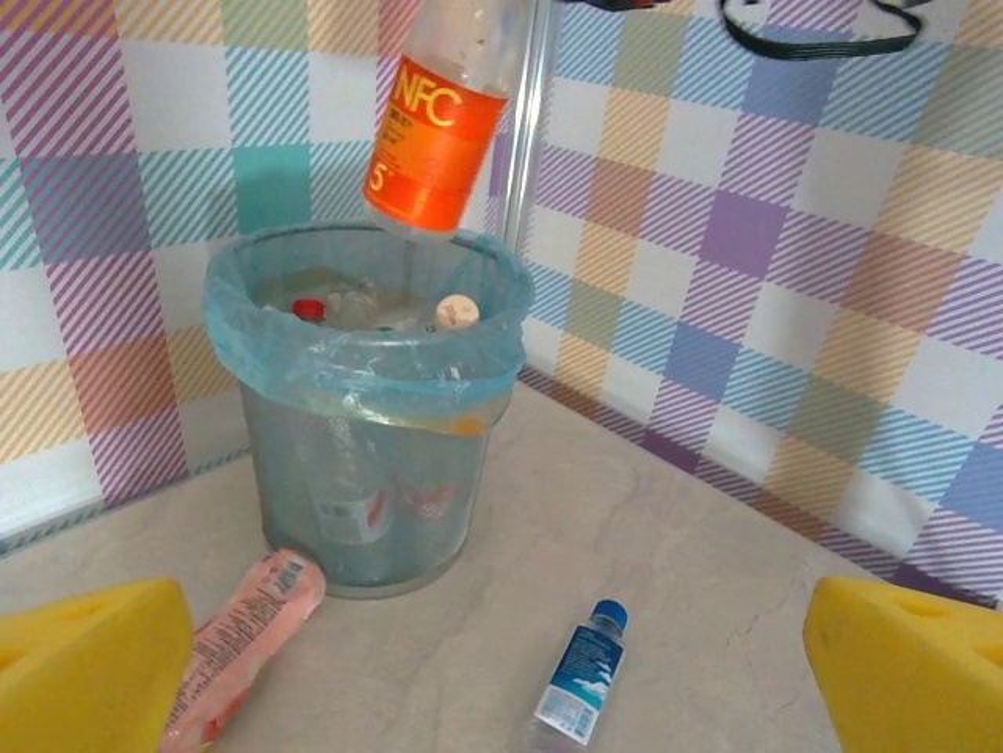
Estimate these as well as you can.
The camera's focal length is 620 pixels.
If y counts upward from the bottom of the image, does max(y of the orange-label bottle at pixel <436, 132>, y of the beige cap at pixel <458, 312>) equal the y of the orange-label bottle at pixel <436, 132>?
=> yes
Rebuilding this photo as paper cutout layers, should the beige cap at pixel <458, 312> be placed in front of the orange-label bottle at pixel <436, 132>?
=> no
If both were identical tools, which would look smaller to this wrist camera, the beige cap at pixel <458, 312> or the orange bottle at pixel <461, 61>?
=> the beige cap
